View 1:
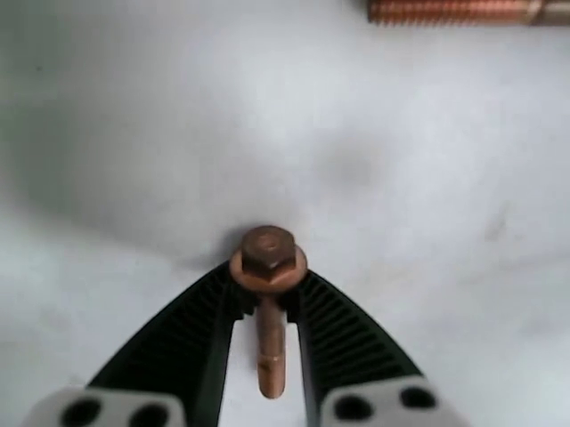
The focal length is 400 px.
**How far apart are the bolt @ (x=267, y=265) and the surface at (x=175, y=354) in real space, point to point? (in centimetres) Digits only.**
3.3

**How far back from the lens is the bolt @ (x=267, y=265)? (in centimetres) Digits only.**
11.1

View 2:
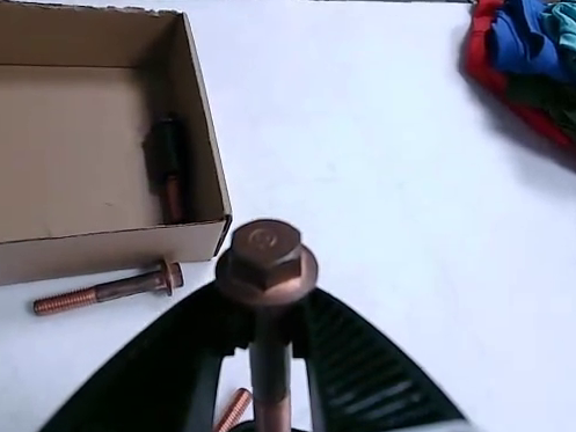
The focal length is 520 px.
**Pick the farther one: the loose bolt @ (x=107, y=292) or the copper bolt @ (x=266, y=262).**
loose bolt

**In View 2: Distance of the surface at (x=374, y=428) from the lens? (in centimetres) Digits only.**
8.3

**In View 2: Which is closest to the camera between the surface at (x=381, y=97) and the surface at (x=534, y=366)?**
surface at (x=534, y=366)

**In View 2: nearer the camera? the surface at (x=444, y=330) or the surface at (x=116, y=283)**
surface at (x=116, y=283)

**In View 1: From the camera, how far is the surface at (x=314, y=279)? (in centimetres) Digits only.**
11.9

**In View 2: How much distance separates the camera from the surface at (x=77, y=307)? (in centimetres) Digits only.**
28.0

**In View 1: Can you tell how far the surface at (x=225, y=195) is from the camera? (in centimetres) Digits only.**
11.5

